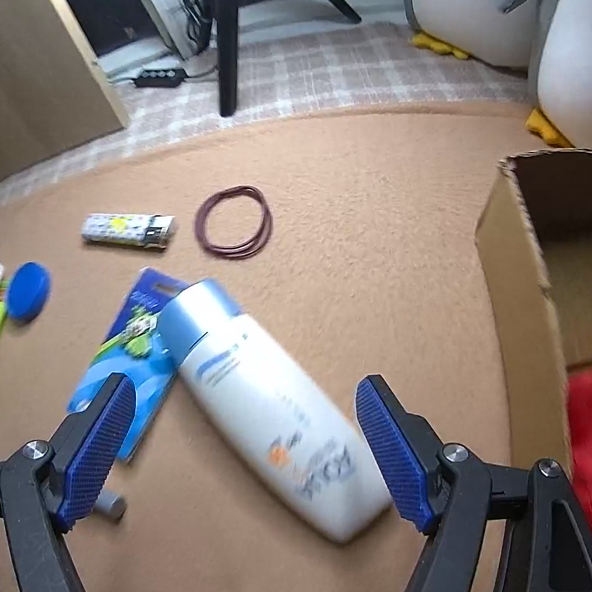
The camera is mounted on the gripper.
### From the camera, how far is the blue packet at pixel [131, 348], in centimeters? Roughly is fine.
21 cm.

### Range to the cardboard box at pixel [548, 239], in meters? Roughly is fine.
0.15 m.

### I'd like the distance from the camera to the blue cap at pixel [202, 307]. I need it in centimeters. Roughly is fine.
18 cm.

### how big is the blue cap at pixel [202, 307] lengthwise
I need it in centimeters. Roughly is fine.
4 cm.

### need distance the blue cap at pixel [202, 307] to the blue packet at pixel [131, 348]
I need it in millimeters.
62 mm.

